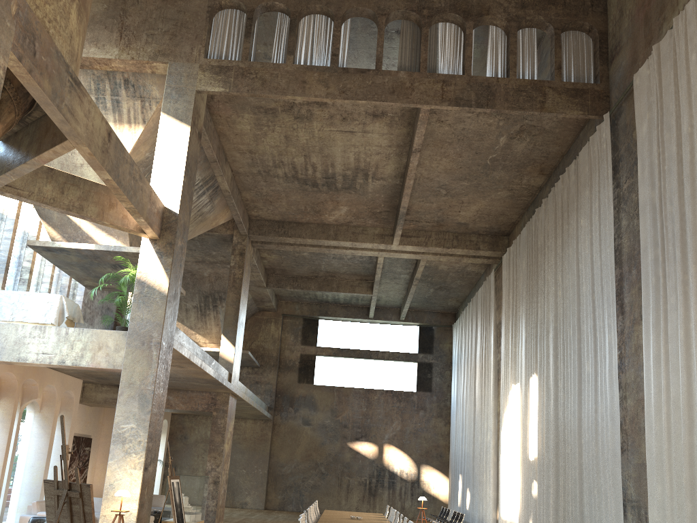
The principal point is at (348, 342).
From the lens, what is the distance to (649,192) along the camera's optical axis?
9.28 m

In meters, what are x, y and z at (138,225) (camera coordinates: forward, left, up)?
(10.61, 3.73, 2.08)

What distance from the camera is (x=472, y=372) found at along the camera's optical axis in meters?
22.1

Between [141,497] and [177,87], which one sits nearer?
[141,497]

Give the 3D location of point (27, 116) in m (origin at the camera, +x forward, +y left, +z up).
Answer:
(8.38, 4.49, 3.16)

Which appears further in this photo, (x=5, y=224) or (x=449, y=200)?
(x=449, y=200)

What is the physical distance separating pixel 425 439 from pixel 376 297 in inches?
275

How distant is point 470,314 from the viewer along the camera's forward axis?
23246 mm

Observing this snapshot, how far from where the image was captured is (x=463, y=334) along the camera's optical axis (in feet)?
80.0

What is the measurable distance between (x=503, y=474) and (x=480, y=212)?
7431mm

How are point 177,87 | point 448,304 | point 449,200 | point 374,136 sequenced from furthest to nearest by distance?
point 448,304
point 449,200
point 374,136
point 177,87

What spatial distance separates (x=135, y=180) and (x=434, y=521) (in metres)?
15.1

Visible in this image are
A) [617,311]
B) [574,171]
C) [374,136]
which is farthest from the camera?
[374,136]

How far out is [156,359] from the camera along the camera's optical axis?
10.4 m

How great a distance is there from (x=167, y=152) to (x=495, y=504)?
13.3 m

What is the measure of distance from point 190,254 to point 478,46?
1122 centimetres

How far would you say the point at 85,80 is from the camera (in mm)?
12145

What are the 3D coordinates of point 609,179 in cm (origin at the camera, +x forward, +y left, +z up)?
(1095, -478, 298)

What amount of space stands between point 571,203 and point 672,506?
703 centimetres

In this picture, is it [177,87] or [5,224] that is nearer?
[177,87]

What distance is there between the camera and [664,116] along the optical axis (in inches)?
354

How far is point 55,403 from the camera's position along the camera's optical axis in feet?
51.2

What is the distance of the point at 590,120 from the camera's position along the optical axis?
12.5 meters
